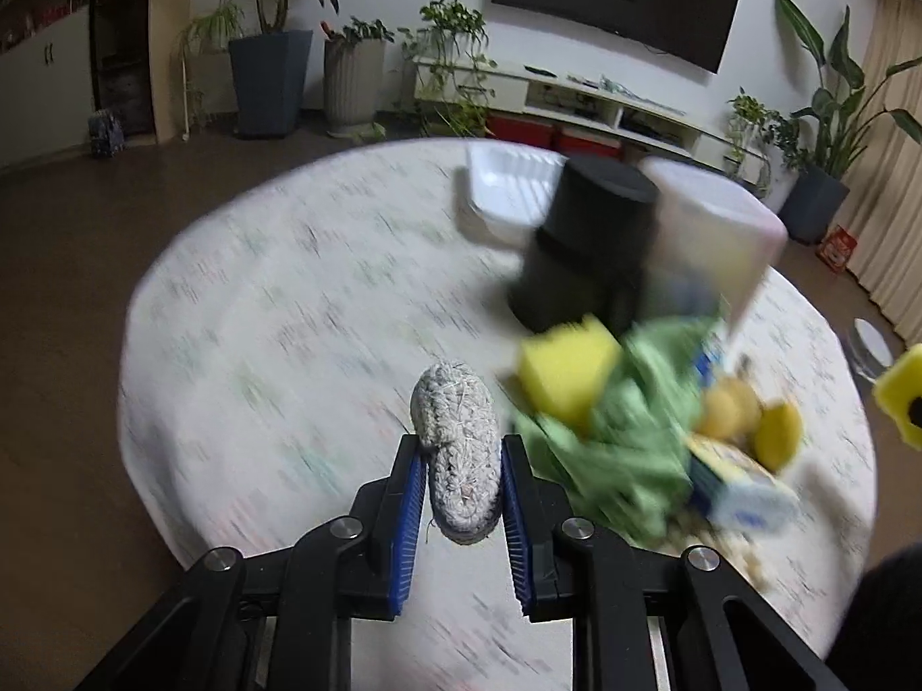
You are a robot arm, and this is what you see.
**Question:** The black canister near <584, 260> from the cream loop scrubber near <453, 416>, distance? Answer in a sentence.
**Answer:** The distance separating the black canister near <584, 260> and the cream loop scrubber near <453, 416> is roughly 6.4 inches.

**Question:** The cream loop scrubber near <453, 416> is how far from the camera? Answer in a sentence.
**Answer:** The z-distance from the camera to the cream loop scrubber near <453, 416> is 4.5 inches.

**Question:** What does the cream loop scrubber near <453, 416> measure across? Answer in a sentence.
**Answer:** The cream loop scrubber near <453, 416> is approximately 0.7 inches in width.

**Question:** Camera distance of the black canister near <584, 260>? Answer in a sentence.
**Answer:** Judging by eye, the black canister near <584, 260> is 9.4 inches from the camera.

